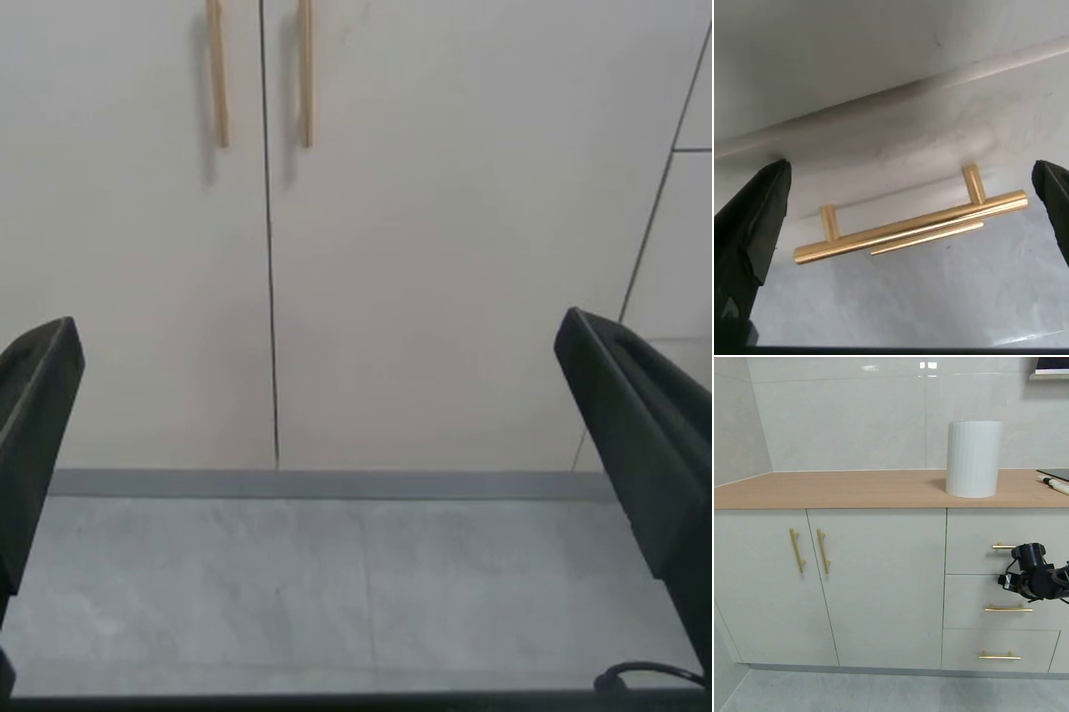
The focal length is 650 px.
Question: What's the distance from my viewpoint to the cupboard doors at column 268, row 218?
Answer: Around 69.9 centimeters.

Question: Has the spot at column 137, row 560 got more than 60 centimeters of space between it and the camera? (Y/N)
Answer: Y.

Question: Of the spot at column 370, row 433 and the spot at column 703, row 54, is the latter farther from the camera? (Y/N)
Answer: N.

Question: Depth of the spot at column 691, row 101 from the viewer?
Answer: Depth: 66.5 centimeters.

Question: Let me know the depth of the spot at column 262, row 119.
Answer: 63.5 centimeters or so.

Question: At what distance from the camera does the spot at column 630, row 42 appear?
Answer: Depth: 62.7 centimeters.

